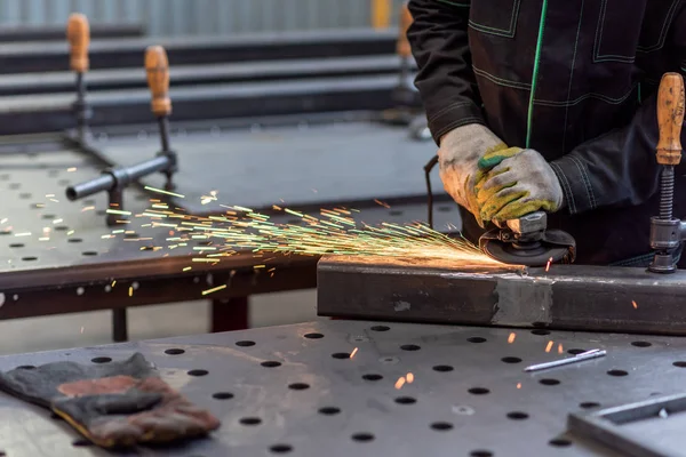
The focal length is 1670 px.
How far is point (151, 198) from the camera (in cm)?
302.3
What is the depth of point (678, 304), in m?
2.20
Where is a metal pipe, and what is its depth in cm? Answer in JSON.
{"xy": [118, 177], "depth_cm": 286.4}
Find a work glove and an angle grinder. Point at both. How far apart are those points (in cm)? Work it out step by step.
Work glove: at (465, 162), depth ≈ 241.2 cm
Angle grinder: at (528, 242), depth ≈ 228.2 cm
Offset across the image ≈ 13.7 cm
Depth offset = 241.2 − 228.2 = 13.0 cm
Straight-line distance = √(offset across the image² + depth offset²) = √(13.7² + 13.0²) = 18.9 cm
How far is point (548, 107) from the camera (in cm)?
242.5
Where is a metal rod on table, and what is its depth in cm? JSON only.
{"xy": [567, 360], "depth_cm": 211.9}
